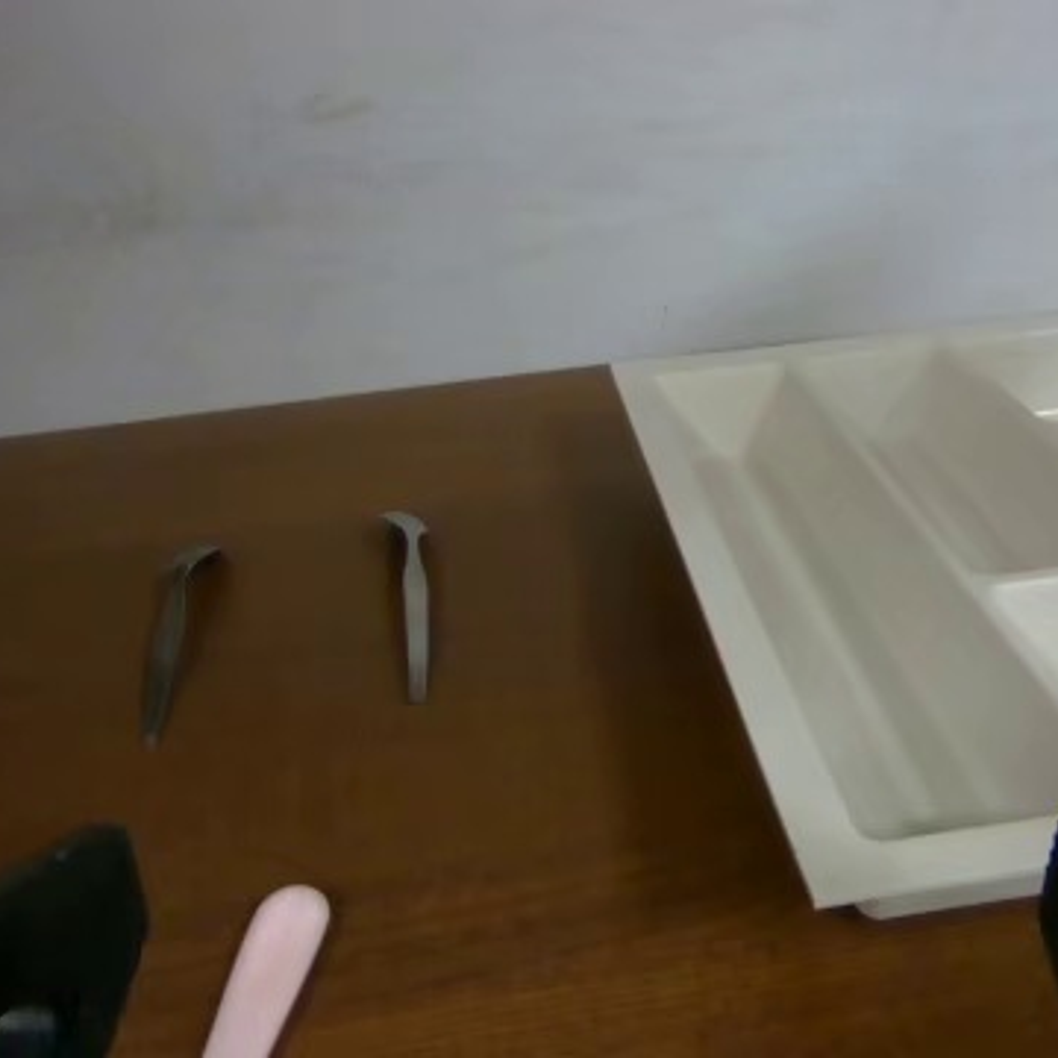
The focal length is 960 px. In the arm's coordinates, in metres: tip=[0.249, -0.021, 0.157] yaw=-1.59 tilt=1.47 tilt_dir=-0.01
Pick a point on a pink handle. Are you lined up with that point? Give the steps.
Pink handle: at (292, 912)
Spot straight below the gripper: below the image
Error right in the image ~ -0.099 m
Error up in the image ~ 0.113 m
Image right, in the arm's axes = (cos(yaw), sin(yaw)) = (cos(-1.59), sin(-1.59)) = (-0.019, -1.000)
Image up, in the arm's axes = (-sin(yaw), cos(yaw)) = (1.000, -0.019)
Move = error right * image right + error up * image up = -0.099 * (-0.019, -1.000) + 0.113 * (1.000, -0.019) = (0.115, 0.097) m
Target = tip + move = (0.249, -0.021) + (0.115, 0.097) = (0.364, 0.076) m
Distance to move = sqrt(0.115**2 + 0.097**2) = 0.150 m
Lined up (within 0.02 m)? 0.150 >= 0.02, so no
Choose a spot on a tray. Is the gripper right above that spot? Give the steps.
Tray: at (1038, 495)
Spot straight below the gripper: below the image
Error right in the image ~ 0.181 m
Error up in the image ~ 0.297 m
Image right, in the arm's axes = (cos(yaw), sin(yaw)) = (cos(-1.59), sin(-1.59)) = (-0.019, -1.000)
Image up, in the arm's axes = (-sin(yaw), cos(yaw)) = (1.000, -0.019)
Move = error right * image right + error up * image up = 0.181 * (-0.019, -1.000) + 0.297 * (1.000, -0.019) = (0.294, -0.187) m
Target = tip + move = (0.249, -0.021) + (0.294, -0.187) = (0.543, -0.208) m
Distance to move = sqrt(0.294**2 + (-0.187)**2) = 0.348 m
Lined up (within 0.02 m)? 0.348 >= 0.02, so no
